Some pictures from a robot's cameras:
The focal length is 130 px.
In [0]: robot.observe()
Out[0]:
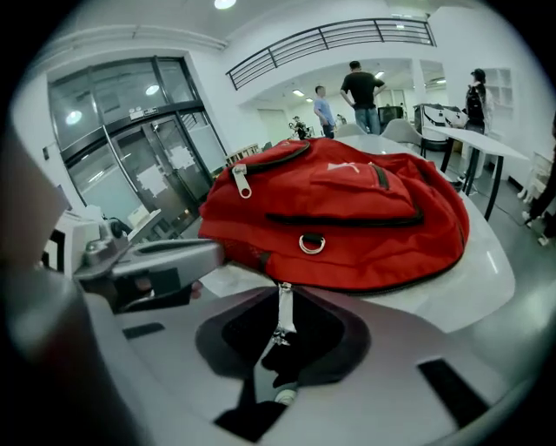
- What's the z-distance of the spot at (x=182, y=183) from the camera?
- 2.41 m
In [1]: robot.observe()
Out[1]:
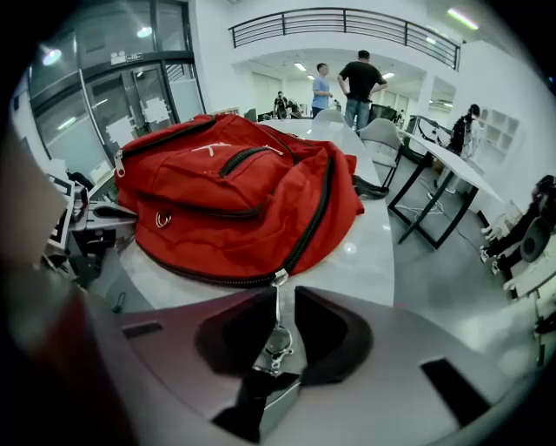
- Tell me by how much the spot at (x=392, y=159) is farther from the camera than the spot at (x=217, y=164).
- 0.86 m
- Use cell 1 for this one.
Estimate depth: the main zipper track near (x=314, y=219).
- 0.14 m
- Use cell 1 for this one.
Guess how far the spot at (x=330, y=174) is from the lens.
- 0.19 m
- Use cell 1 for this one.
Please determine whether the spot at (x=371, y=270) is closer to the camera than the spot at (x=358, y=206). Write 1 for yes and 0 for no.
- 1
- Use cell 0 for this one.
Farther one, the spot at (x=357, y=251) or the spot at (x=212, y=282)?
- the spot at (x=212, y=282)
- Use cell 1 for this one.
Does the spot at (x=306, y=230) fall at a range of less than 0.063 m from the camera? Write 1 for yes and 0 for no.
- 0
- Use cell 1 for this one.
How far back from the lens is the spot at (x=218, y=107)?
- 2.49 m
